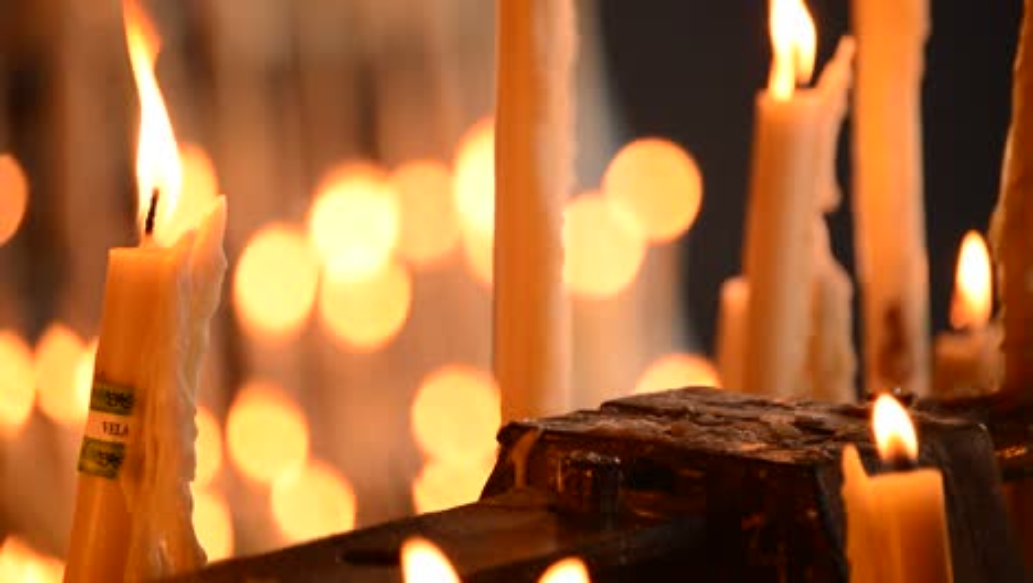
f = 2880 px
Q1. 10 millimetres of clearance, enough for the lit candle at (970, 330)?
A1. no

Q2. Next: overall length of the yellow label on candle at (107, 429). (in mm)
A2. 24 millimetres

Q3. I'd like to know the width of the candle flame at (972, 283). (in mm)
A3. 12 millimetres

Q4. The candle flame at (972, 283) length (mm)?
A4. 30 millimetres

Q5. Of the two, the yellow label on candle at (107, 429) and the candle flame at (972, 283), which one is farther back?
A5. the candle flame

